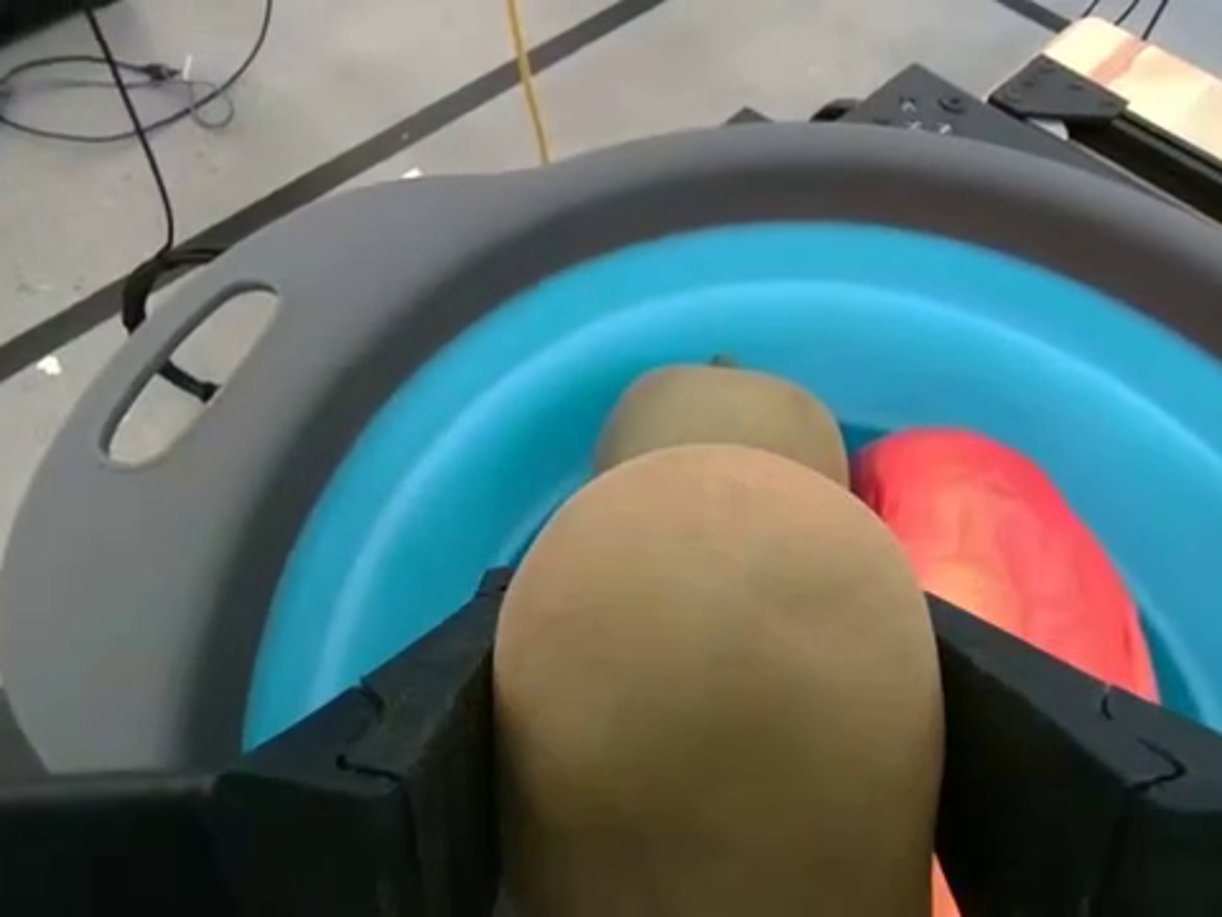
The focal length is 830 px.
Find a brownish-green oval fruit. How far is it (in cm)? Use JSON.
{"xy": [719, 701], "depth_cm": 7.5}
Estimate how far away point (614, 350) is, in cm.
15.4
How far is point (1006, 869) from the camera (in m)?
0.076
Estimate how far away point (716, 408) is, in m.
0.141
